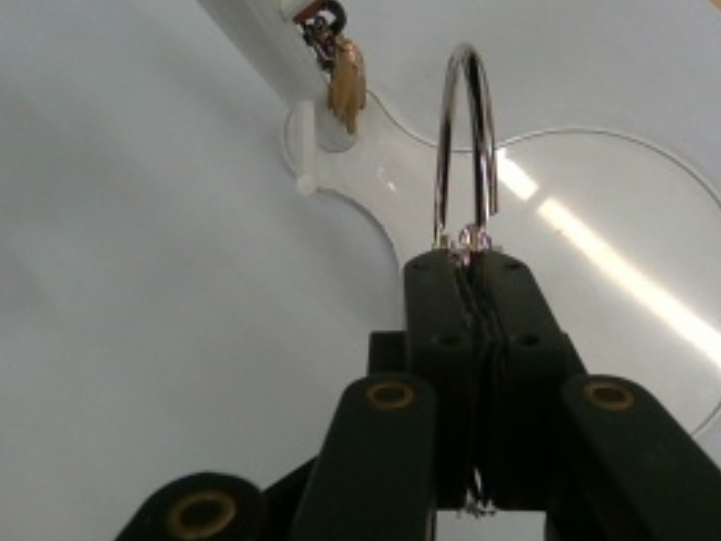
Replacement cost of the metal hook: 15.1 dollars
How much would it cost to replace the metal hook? 15.1 dollars
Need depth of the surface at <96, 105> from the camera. ~34.3 cm
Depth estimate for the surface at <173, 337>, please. ~32.7 cm
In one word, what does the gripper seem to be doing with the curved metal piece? Holding
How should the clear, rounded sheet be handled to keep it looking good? Hold it gently by its edges to avoid scratches and smudges.
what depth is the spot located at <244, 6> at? ~16.6 cm
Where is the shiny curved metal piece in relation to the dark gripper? The curved metal piece is held between the tips of the gripper's jaws.
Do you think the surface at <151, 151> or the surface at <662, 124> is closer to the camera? The surface at <662, 124>
